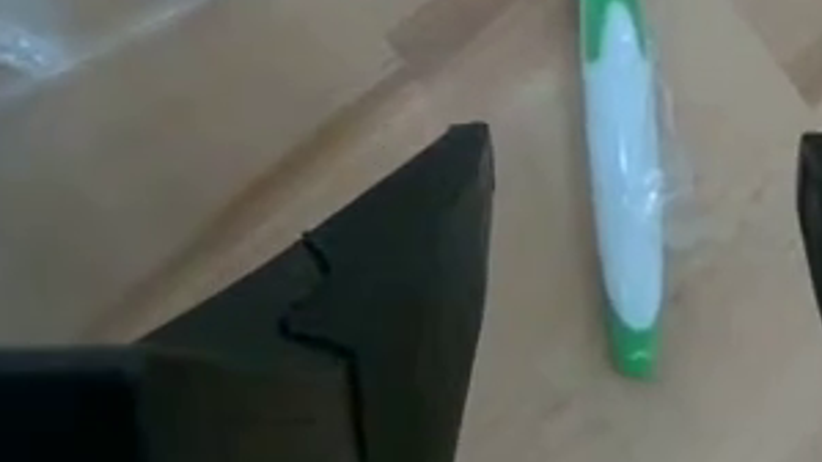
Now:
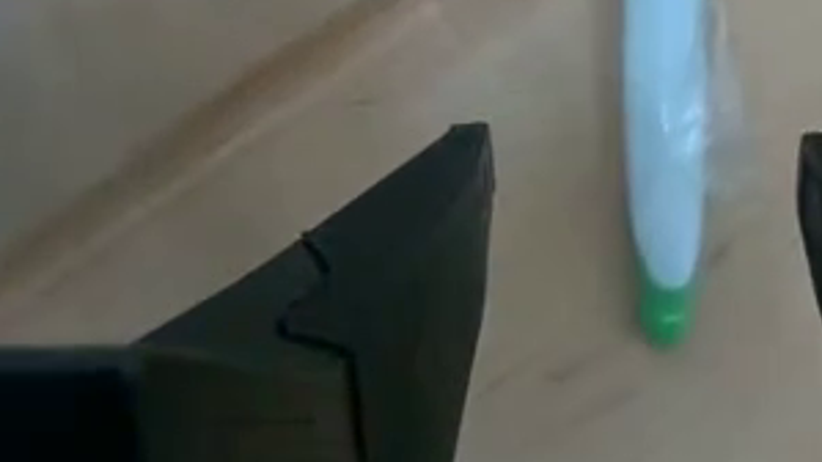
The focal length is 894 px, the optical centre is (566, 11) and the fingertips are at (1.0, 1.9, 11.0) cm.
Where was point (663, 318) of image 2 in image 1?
[633, 355]
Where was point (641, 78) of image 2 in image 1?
[604, 150]
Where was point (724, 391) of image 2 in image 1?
[690, 417]
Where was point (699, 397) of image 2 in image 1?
[669, 423]
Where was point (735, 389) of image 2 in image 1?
[700, 414]
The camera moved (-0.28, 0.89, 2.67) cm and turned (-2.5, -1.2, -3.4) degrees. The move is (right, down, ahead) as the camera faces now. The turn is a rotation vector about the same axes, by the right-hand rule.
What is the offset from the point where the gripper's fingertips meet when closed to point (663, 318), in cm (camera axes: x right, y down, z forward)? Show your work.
Match in image 1: (633, 355)
Lens distortion: small
Corrected for the turn = (633, 355) rotated by (2.5, 1.2, 3.4) degrees = (632, 315)
Shift in x = 632 - 663 = -31 px
Pixels from centre = 632 - 566 = 66 px
Depth = (focal length * move right - pixels from centre * move ahead) / shift = (894 * (-0.28) - 66 * 2.67) / (-31) = (-250.32 - 176.22) / (-31) = -426.54 / (-31) = 13.8 cm
Right of the camera = (x - centre x) * depth / focal length = (663 - 566) * 13.8 / 894 = 1.5 cm
Down from the camera = (y - centre y) * depth / focal length = (318 - 11) * 13.8 / 894 = 4.7 cm
From the fingertips = (right, down, depth) - fingertips = (1.5, 4.7, 13.8) - (1.0, 1.9, 11.0) = (0.5, 2.8, 2.8) cm
Between the fingers? no
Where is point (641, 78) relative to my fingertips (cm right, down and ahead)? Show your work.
Match in image 1: (604, 150)
Lens distortion: small
Corrected for the turn = (604, 150) rotated by (2.5, 1.2, 3.4) degrees = (615, 113)
Shift in y = 113 - 78 = 35 px
Pixels from centre = 113 - 11 = 102 px
Depth = (focal length * move down - pixels from centre * move ahead) / shift = (894 * 0.89 - 102 * 2.67) / 35 = (795.66 - 272.34) / 35 = 523.32 / 35 = 15.0 cm
Right of the camera = (x - centre x) * depth / focal length = (641 - 566) * 15.0 / 894 = 1.3 cm
Down from the camera = (y - centre y) * depth / focal length = (78 - 11) * 15.0 / 894 = 1.1 cm
From the fingertips = (right, down, depth) - fingertips = (1.3, 1.1, 15.0) - (1.0, 1.9, 11.0) = (0.3, -0.8, 4.0) cm
Between the fingers? no
